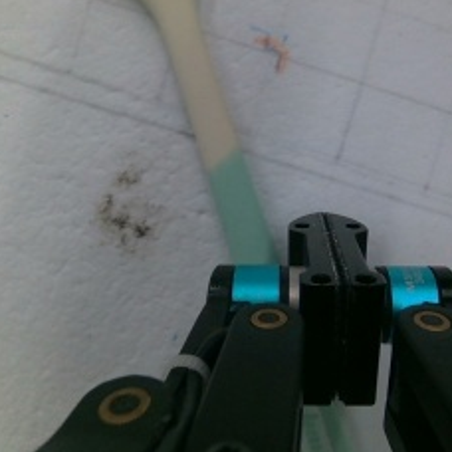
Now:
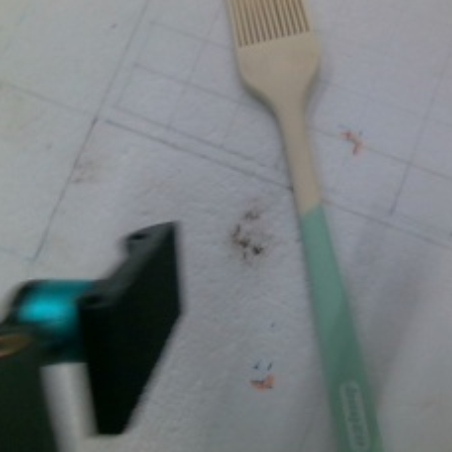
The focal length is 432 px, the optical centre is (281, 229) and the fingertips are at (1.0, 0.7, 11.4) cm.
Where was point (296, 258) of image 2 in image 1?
[201, 239]
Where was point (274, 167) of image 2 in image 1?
[156, 100]
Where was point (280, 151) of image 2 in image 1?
[164, 74]
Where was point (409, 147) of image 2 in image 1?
[360, 57]
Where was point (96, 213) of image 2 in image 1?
out of view
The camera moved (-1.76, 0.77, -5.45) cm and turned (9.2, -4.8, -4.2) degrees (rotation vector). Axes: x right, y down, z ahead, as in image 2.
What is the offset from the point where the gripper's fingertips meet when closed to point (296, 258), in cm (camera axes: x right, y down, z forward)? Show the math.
In image 1: (201, 239)
Lens distortion: small
With the camera's turn undone = (201, 239) rotated by (-9.2, 4.8, 4.2) degrees = (234, 304)
Disparity in x = 234 - 296 = -62 px
Pixels from centre = 234 - 281 = -47 px
Depth = (focal length * move right - pixels from centre * move ahead) / disparity = (432 * (-1.76) - (-47) * (-5.45)) / (-62) = (-760.32 - 256.15) / (-62) = -1016.47 / (-62) = 16.4 cm
Right of the camera = (x - centre x) * depth / focal length = (296 - 281) * 16.4 / 432 = 0.6 cm
Down from the camera = (y - centre y) * depth / focal length = (258 - 229) * 16.4 / 432 = 1.1 cm
Offset = (right, down, depth) - fingertips = (0.6, 1.1, 16.4) - (1.0, 0.7, 11.4) = (-0.4, 0.4, 5.0) cm
Between the fingers? no
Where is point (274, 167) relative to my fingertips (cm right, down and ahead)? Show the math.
In image 1: (156, 100)
Lens distortion: small
With the camera's turn undone = (156, 100) rotated by (-9.2, 4.8, 4.2) degrees = (205, 167)
Disparity in x = 205 - 274 = -69 px
Pixels from centre = 205 - 281 = -76 px
Depth = (focal length * move right - pixels from centre * move ahead) / disparity = (432 * (-1.76) - (-76) * (-5.45)) / (-69) = (-760.32 - 414.2) / (-69) = -1174.52 / (-69) = 17.0 cm
Right of the camera = (x - centre x) * depth / focal length = (274 - 281) * 17.0 / 432 = -0.3 cm
Down from the camera = (y - centre y) * depth / focal length = (167 - 229) * 17.0 / 432 = -2.4 cm
Offset = (right, down, depth) - fingertips = (-0.3, -2.4, 17.0) - (1.0, 0.7, 11.4) = (-1.3, -3.1, 5.6) cm
Between the fingers? no
